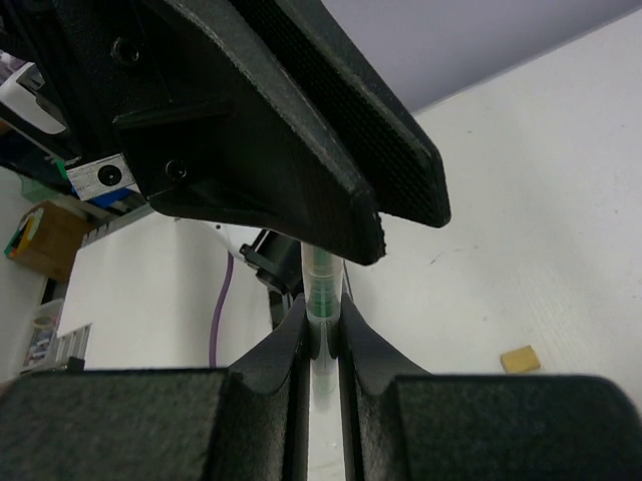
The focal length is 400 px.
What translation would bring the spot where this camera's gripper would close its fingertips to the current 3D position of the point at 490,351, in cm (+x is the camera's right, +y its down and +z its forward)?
(17.5, 9.5, 27.5)

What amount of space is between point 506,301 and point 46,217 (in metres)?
2.377

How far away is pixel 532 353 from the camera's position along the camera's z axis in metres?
0.396

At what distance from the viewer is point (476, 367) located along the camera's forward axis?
1.384 ft

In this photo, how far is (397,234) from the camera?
0.544 meters

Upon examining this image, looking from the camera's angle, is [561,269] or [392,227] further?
[392,227]

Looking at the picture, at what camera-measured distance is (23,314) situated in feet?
6.732

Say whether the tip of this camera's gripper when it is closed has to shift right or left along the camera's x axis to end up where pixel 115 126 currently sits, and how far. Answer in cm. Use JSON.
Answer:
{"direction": "left", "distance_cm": 5.0}

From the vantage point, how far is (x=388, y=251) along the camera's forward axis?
1.766ft

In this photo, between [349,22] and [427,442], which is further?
[349,22]

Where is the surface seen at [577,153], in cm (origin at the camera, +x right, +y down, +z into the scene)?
(31.0, -11.6, 48.8)

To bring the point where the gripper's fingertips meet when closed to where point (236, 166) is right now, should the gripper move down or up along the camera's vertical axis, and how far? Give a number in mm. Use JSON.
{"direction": "up", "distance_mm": 34}

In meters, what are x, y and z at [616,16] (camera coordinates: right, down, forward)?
(0.431, -0.345, 0.585)

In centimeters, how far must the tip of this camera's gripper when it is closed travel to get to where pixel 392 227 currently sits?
41.6

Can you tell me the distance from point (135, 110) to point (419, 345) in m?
0.421

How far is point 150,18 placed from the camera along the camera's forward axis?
8.5cm

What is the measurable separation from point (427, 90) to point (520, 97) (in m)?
0.155

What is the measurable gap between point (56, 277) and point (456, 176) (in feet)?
7.779

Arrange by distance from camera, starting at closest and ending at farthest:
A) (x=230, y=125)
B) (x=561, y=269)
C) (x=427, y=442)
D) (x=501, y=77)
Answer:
(x=427, y=442)
(x=230, y=125)
(x=561, y=269)
(x=501, y=77)

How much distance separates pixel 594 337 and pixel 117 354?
682mm

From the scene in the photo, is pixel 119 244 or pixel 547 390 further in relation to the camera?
pixel 119 244

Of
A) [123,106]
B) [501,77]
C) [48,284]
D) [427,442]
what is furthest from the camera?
[48,284]

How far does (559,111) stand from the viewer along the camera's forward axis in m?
0.528

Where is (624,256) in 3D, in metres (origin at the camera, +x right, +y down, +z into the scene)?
(0.312, 0.010, 0.412)

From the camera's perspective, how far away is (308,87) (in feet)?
0.223

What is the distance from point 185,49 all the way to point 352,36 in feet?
1.850

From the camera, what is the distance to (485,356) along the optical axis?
42.4cm
